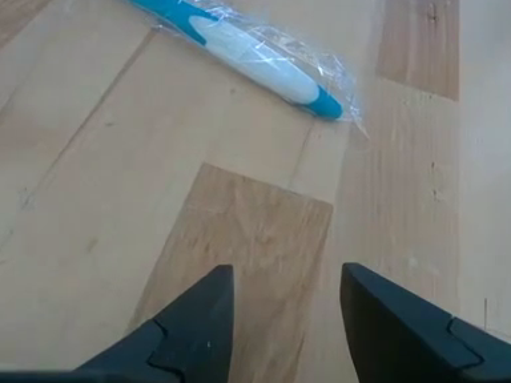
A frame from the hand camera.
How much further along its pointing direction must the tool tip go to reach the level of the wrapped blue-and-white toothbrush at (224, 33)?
Counting only the direction the gripper points, the wrapped blue-and-white toothbrush at (224, 33) is ahead of the jaw tips by 9 cm.

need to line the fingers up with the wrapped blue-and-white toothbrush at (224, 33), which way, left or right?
To line up with the wrapped blue-and-white toothbrush at (224, 33), the gripper must shift left.

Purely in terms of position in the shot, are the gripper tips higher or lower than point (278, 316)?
In the shot, the gripper tips appear higher than point (278, 316).

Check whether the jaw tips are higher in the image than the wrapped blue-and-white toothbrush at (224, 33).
No.

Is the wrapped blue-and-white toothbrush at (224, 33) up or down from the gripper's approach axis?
In gripper coordinates, the vertical direction toward the wrapped blue-and-white toothbrush at (224, 33) is up.

